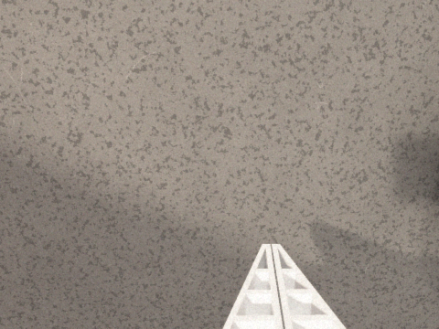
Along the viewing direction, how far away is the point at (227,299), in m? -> 0.202 metres
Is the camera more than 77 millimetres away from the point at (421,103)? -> yep
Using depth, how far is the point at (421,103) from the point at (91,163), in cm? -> 18.6 centimetres
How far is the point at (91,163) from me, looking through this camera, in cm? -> 18.1 centimetres
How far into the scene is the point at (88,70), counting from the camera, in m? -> 0.167 metres
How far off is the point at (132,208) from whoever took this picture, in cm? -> 18.8 centimetres
